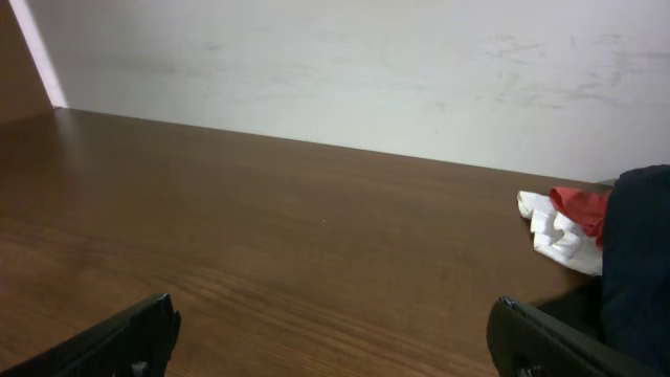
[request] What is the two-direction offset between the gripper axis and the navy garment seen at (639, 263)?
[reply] 0.27 meters right and 0.11 meters down
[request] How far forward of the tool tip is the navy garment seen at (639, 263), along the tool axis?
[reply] 0.17 meters
